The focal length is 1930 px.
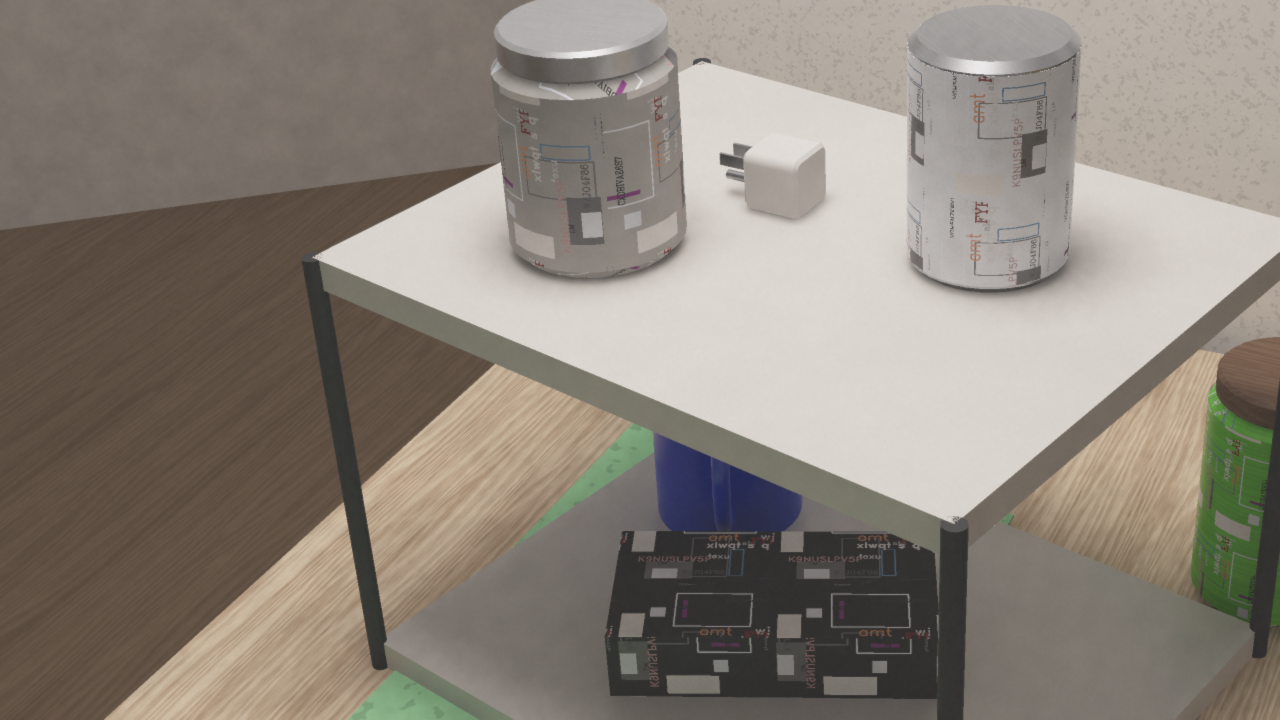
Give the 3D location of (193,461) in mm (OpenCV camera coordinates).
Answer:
(-660, 150, 2856)

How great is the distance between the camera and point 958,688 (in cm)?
75.0

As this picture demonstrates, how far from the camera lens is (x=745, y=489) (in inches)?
42.91

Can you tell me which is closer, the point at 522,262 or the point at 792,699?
the point at 522,262

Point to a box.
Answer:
(773, 615)

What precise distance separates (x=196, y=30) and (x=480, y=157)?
0.575 m

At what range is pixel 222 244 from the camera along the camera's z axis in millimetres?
3467

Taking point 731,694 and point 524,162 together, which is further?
point 731,694

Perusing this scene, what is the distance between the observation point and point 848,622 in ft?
3.213

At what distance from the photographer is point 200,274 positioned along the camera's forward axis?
337.2 centimetres

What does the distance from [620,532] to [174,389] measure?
80.44 inches

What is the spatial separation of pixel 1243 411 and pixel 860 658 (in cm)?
23.3

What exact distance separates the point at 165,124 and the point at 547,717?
2739 mm

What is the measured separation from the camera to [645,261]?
0.895m

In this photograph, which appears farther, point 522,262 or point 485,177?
point 485,177

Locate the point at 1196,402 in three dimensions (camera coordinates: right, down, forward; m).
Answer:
(0.356, 0.027, 1.237)

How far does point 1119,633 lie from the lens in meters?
1.021

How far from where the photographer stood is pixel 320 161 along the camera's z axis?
3624 millimetres

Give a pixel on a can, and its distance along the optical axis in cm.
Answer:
[991,146], 82.2 cm
